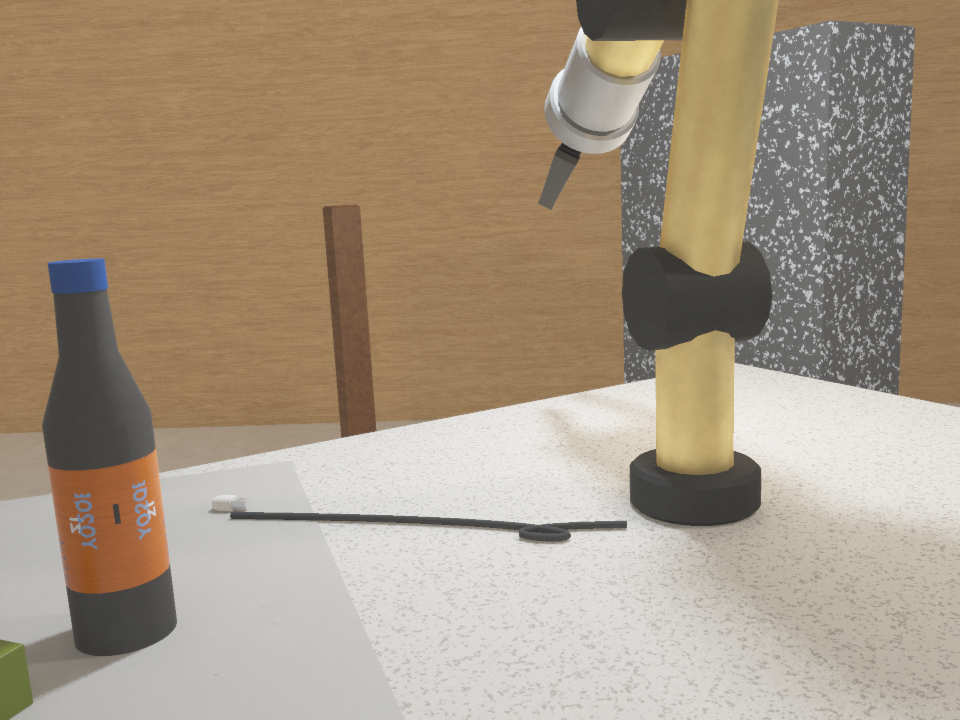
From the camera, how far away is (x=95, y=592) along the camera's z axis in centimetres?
51.3

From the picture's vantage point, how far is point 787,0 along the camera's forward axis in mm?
3782

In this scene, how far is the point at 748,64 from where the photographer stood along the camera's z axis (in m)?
0.588

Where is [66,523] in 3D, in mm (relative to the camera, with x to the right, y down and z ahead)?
(-239, 94, 508)

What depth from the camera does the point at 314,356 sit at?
4.207 m

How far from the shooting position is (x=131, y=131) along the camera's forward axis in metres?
4.045

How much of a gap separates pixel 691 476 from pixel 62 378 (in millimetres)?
447

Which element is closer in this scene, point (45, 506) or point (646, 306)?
point (646, 306)

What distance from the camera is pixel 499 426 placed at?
0.978m

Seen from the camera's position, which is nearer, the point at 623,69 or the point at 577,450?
the point at 623,69

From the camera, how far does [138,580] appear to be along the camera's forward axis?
1.708 ft

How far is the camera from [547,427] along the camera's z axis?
96.5 centimetres

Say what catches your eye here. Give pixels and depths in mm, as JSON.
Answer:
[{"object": "bottle", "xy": [104, 476], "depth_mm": 502}]

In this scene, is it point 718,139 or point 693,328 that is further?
point 693,328

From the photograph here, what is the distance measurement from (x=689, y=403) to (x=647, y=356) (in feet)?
4.012

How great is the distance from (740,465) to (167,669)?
443 millimetres

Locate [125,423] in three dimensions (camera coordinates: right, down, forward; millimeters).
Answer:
(-204, 36, 506)

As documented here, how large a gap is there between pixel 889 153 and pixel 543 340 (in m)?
2.676
